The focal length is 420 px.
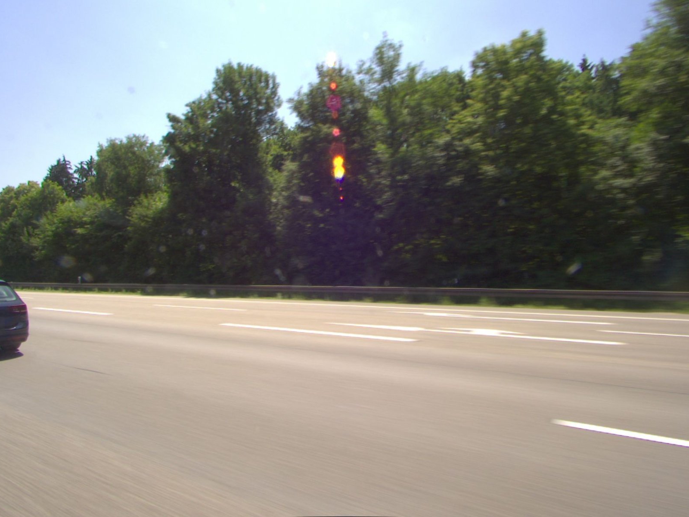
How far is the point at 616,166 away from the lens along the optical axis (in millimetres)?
22391

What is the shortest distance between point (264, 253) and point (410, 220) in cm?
1190

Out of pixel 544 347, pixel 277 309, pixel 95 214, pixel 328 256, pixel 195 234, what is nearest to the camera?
pixel 544 347

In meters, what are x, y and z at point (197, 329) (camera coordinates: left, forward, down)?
(3.88, 11.12, 1.80)

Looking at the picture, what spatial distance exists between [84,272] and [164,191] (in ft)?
38.3

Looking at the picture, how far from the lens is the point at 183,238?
115 feet

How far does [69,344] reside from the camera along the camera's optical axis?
28.5ft

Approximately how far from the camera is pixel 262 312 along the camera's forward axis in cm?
1581

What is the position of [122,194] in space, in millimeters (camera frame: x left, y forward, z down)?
(22381, 42622, -6203)

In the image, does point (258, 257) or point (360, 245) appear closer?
point (360, 245)

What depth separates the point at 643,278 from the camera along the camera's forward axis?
19.5m

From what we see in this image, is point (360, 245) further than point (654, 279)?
Yes

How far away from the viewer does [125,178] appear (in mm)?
45250

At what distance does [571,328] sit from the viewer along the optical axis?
11142mm

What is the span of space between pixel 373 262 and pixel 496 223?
7.87 m

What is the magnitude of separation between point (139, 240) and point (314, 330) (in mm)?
33006

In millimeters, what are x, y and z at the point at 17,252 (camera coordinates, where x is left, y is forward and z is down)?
(41193, 53128, -755)

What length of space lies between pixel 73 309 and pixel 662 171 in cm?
2683

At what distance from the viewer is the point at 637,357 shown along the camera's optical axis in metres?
7.31

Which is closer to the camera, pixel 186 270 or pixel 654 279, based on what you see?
pixel 654 279

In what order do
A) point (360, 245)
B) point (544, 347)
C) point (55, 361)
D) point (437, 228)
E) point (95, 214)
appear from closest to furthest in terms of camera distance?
point (55, 361) < point (544, 347) < point (437, 228) < point (360, 245) < point (95, 214)

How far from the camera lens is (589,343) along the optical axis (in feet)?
29.2

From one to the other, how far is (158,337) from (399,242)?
1906 centimetres
